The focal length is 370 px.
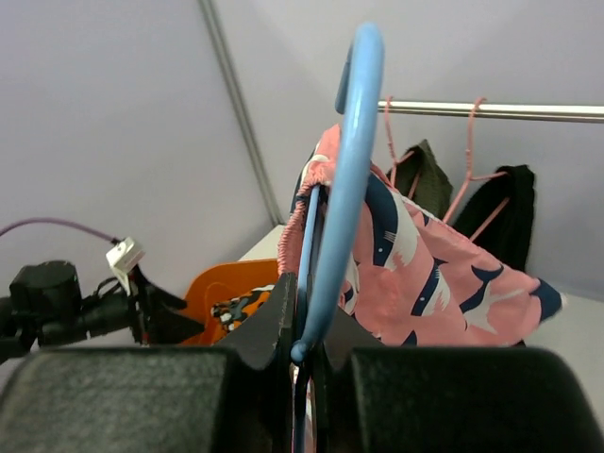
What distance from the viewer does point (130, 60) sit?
2.733ft

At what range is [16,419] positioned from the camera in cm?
3.0

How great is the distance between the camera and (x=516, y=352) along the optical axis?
0.034 metres

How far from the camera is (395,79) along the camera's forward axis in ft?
2.566

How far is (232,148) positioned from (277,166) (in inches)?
6.01

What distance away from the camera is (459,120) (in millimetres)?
754

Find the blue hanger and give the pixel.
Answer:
[354, 170]

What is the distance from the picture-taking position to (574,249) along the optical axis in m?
0.770

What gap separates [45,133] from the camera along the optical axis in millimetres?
736

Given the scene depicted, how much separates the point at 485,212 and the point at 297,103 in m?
0.592

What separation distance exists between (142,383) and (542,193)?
869mm

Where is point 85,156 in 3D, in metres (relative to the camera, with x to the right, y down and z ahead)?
(-0.483, -0.163, 0.803)

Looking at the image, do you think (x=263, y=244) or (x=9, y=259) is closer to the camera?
(x=9, y=259)

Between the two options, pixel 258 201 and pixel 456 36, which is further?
pixel 258 201

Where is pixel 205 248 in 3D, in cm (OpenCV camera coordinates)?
(-30.6, 5.5, 112.4)

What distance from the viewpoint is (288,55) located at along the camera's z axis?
2.966ft

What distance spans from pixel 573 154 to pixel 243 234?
3.009 feet

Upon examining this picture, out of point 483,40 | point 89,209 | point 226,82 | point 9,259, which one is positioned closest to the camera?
point 483,40
